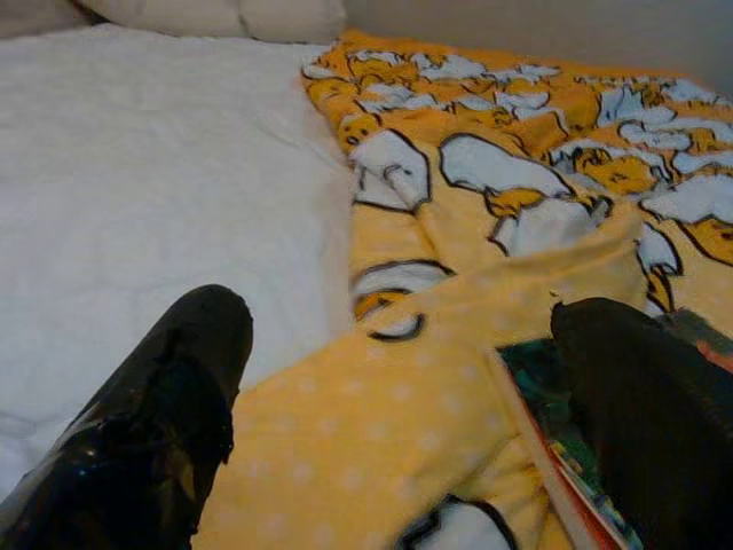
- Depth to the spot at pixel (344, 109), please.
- Relative to the camera, the spot at pixel (344, 109) sits at a depth of 65.4 cm.
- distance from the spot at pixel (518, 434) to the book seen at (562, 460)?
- The spot at pixel (518, 434) and the book seen at (562, 460) are 2.6 cm apart.
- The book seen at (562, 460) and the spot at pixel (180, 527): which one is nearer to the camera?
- From the camera's viewpoint, the closer of the book seen at (562, 460) and the spot at pixel (180, 527) is the spot at pixel (180, 527).
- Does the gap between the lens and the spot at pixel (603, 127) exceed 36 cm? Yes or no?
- Yes.
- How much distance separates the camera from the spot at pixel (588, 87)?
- The spot at pixel (588, 87) sits 100.2 cm from the camera.
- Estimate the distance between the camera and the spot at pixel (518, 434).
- Looking through the camera, the spot at pixel (518, 434) is about 26.9 cm away.
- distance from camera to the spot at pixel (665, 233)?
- Along the camera's viewing axis, the spot at pixel (665, 233) is 47.7 cm out.
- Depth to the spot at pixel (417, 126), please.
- Measured from the camera, the spot at pixel (417, 126) is 51.3 cm away.
